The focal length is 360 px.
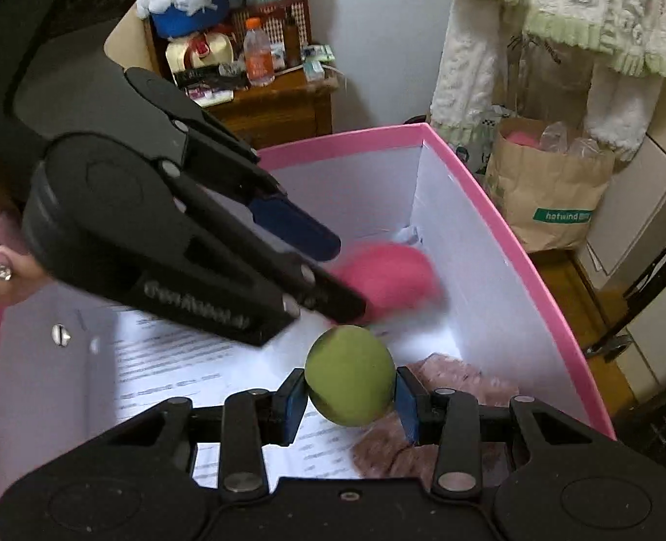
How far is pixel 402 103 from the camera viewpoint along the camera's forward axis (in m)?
1.24

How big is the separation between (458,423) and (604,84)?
939 mm

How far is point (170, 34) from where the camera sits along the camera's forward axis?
2.387 ft

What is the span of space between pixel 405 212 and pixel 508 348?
0.13m

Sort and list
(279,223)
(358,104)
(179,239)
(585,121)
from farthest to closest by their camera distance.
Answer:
(358,104) → (585,121) → (279,223) → (179,239)

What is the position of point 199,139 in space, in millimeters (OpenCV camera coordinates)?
(-57, -56, 141)

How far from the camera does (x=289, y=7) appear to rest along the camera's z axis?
31.85 inches

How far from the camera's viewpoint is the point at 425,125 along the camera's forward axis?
20.2 cm

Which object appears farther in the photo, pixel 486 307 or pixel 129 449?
pixel 486 307

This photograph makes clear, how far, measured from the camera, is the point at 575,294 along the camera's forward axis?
0.94 m

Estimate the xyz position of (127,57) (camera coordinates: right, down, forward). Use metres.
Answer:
(-0.570, -0.599, 0.761)

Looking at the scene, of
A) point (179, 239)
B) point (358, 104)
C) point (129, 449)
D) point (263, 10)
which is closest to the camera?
point (129, 449)

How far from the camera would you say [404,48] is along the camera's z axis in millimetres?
1054

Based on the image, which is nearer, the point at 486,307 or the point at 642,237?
the point at 486,307

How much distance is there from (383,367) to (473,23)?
65.1 centimetres

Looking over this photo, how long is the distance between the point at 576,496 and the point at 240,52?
1.03 m

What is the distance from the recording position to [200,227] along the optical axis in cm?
10.9

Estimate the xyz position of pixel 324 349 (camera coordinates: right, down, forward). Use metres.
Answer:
(-0.003, 0.029, 0.130)

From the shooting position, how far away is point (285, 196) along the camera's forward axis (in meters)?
0.17

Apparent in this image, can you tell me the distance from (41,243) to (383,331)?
21.1 centimetres

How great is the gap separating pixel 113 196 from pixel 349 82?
1.25 meters

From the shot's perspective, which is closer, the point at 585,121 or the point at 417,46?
the point at 585,121

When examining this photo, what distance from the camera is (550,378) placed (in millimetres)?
132
